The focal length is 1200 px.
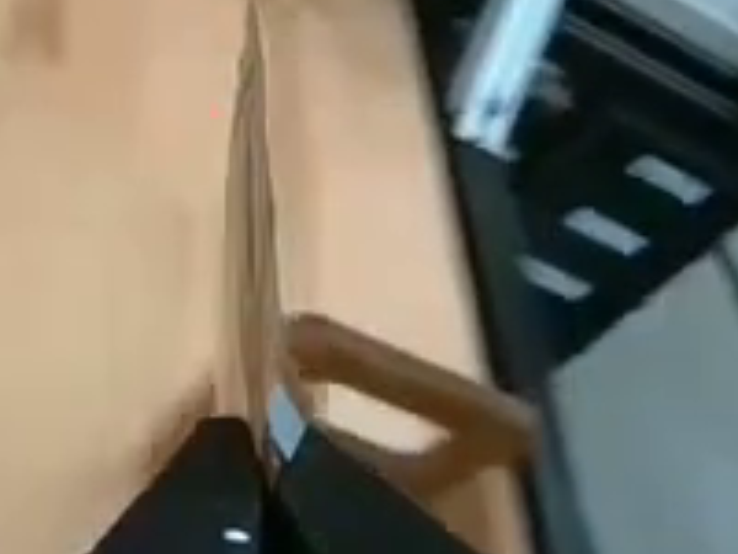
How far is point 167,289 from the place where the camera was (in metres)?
0.351

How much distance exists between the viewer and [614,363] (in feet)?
7.223

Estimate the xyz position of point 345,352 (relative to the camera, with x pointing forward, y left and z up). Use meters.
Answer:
(0.280, 0.007, -0.017)

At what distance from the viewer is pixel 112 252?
34.7 centimetres

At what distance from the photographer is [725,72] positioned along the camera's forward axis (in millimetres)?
710

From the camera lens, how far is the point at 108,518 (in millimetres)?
286

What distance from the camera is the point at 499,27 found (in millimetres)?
537

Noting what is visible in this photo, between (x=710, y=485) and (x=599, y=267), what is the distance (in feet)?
4.956

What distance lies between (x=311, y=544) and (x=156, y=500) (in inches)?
0.46

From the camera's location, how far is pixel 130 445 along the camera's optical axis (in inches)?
12.00

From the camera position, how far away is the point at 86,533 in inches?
11.00

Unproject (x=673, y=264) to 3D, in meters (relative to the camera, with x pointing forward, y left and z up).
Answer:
(0.721, -0.164, 0.007)

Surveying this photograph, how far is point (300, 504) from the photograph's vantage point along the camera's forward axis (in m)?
0.084

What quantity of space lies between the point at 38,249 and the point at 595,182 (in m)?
0.408

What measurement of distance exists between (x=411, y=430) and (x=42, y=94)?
0.515ft

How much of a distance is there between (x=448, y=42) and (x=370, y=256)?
0.186 meters

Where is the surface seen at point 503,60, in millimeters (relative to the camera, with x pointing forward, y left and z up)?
(537, -54, 93)
